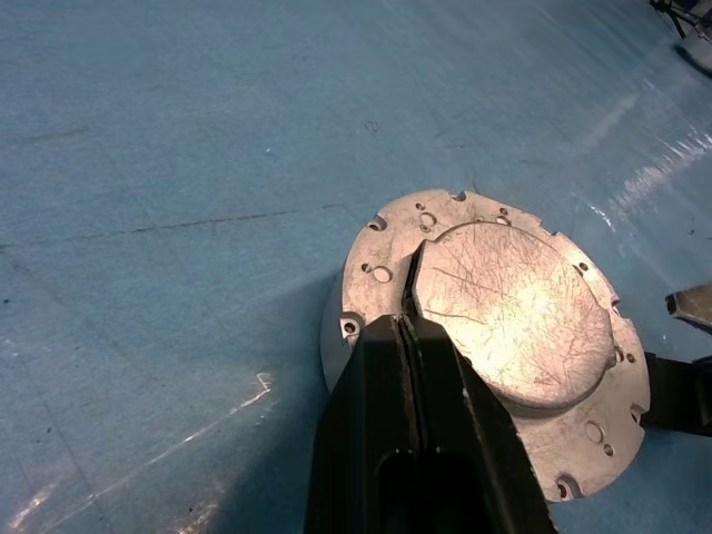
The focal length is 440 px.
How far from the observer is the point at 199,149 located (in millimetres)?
163

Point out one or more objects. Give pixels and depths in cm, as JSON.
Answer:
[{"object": "flat silver lid", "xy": [501, 313], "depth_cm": 11.1}]

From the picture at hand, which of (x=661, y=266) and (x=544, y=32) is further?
(x=544, y=32)

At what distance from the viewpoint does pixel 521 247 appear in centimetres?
12.4

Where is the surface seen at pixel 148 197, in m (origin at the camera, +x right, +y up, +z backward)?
(-0.068, 0.024, -0.143)

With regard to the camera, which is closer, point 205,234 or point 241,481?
point 241,481

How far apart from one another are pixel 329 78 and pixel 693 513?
243 millimetres

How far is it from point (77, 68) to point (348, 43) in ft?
0.469

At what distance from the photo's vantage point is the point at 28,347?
0.349ft

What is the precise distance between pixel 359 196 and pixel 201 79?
83 millimetres

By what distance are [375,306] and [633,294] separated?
184 mm

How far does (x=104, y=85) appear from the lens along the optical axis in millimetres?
161

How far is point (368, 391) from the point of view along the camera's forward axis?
0.228 feet

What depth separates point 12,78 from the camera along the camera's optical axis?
147mm

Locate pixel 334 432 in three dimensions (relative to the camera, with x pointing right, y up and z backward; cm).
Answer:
(-0.3, -2.5, -6.7)

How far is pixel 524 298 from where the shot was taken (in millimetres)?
115

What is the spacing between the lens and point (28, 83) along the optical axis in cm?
14.9

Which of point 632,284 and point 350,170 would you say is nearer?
point 350,170
